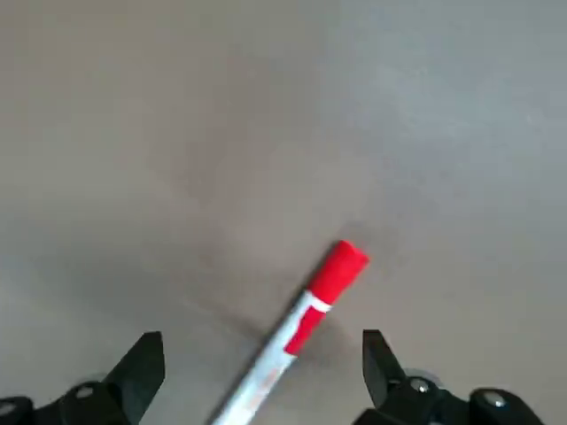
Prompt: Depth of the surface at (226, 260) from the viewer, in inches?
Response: The depth is 7.0 inches.

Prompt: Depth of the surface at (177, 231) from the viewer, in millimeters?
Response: 180 millimeters or so.

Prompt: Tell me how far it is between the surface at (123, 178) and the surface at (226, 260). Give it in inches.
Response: Roughly 2.7 inches in a straight line.

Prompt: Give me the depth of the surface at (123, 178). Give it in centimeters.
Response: It's 17.9 centimeters away.

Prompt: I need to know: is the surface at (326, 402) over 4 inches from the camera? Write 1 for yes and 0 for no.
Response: 1

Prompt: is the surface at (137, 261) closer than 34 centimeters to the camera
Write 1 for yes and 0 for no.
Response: 1

